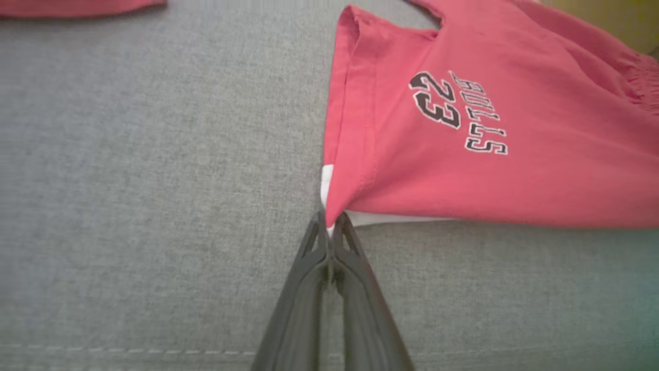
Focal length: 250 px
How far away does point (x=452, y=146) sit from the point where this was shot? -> Looks like 5.0 inches.
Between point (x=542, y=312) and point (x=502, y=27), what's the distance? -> Looks like 8.8 inches.
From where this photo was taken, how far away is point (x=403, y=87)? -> About 5.5 inches.
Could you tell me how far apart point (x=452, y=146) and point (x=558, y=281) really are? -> Just about 3.7 inches.
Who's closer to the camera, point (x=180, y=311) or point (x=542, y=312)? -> The nearer one is point (x=180, y=311).
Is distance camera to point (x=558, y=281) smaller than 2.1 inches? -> no
